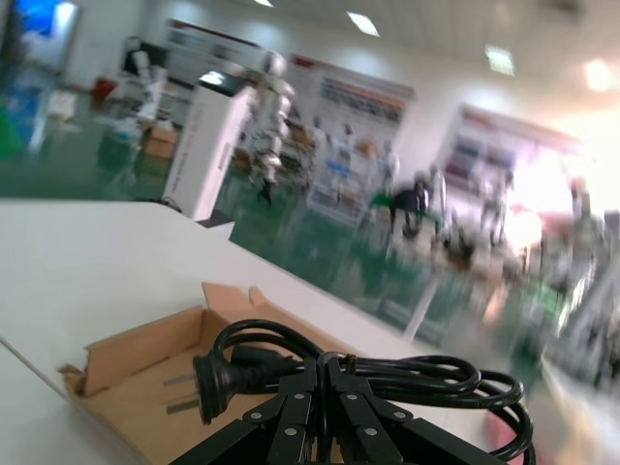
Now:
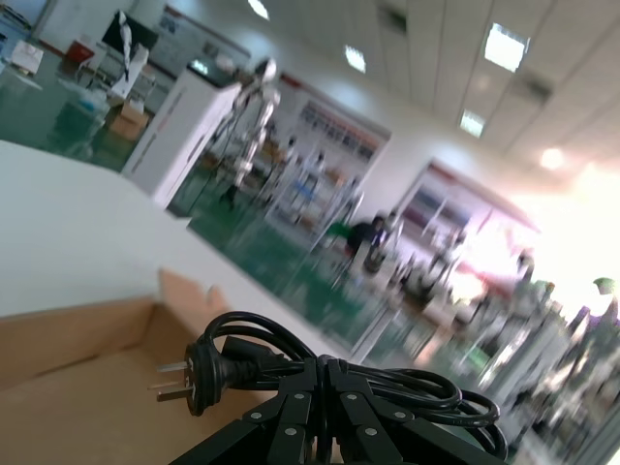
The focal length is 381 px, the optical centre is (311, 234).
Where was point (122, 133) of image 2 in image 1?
[157, 153]
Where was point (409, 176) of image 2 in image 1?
[441, 129]
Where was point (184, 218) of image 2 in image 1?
[229, 222]
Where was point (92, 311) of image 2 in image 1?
[157, 326]
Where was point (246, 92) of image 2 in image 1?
[259, 90]
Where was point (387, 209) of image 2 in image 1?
[425, 169]
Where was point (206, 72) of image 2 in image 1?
[217, 83]
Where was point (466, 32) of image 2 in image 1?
out of view
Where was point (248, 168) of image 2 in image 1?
[276, 162]
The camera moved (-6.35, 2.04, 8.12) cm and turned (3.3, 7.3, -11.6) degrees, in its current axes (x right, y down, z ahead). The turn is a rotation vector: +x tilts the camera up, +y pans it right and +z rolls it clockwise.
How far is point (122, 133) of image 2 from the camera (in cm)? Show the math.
In image 1: (157, 153)
Lens distortion: small
Corrected for the turn = (157, 153) rotated by (-3.3, -7.3, 11.6) degrees = (119, 136)
Disparity in x = 119 − 122 = -3 px, too small to triangulate
Estimated depth ≈ 527.3 cm
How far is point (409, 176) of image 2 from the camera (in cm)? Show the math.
In image 1: (441, 129)
Lens distortion: small
Corrected for the turn = (441, 129) rotated by (-3.3, -7.3, 11.6) degrees = (403, 178)
Disparity in x = 403 − 409 = -6 px, too small to triangulate
Estimated depth ≈ 685.0 cm
